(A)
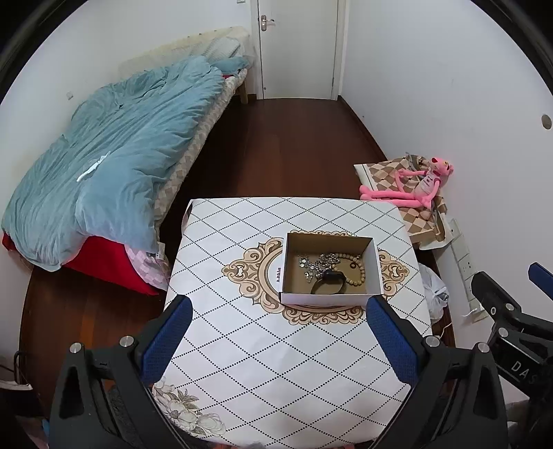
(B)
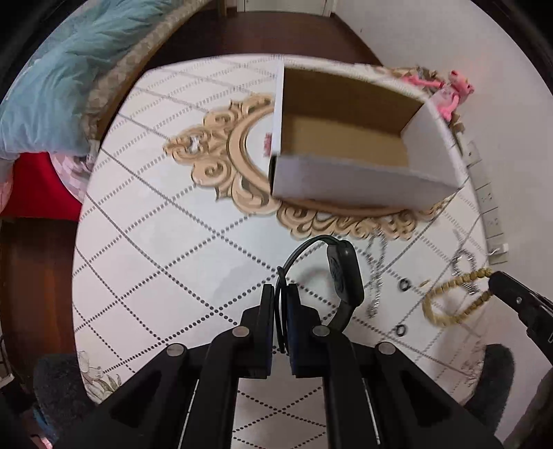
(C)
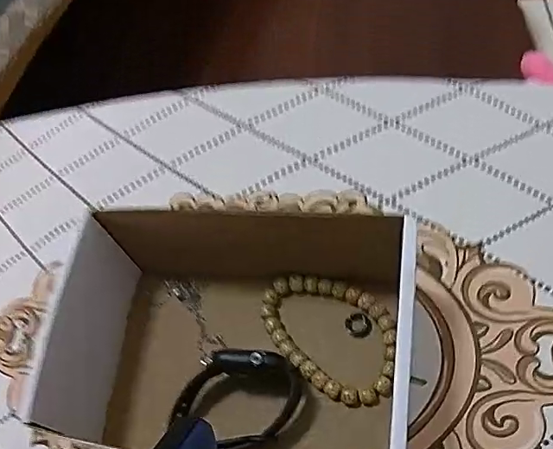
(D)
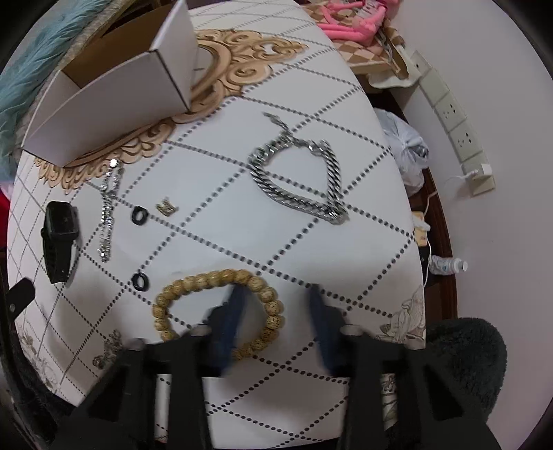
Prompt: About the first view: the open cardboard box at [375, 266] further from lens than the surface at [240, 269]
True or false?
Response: False.

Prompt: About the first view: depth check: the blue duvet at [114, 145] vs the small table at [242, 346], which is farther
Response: The blue duvet.

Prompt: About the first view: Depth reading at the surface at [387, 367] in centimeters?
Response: 30.7 cm.

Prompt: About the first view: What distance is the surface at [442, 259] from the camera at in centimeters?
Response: 75.8 cm.

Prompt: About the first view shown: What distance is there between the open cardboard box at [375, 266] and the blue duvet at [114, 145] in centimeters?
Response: 97.6 cm.

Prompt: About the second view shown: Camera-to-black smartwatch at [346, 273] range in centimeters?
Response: 10.9 cm.

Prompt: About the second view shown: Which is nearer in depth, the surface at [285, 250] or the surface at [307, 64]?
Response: The surface at [285, 250].

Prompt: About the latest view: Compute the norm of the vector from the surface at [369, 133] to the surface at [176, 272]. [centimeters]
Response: 17.4 cm.

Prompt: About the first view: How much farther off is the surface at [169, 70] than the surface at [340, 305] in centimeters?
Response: 86.7 cm.

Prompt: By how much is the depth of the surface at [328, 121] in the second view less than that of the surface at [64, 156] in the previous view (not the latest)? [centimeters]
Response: 20.0 cm.

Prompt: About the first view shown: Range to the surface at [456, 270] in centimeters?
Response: 64.9 cm.

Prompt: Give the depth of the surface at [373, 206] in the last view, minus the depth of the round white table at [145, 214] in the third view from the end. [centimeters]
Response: -5.0 cm.

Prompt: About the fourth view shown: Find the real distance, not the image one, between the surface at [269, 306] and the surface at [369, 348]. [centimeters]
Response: 7.0 cm.

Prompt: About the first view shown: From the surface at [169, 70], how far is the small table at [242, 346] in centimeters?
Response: 206.6 cm.

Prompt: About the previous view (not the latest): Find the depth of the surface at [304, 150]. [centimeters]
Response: 36.6 cm.

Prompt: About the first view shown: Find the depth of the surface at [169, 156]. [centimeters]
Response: 58.1 cm.

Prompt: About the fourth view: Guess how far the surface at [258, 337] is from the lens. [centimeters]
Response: 12.4 cm.

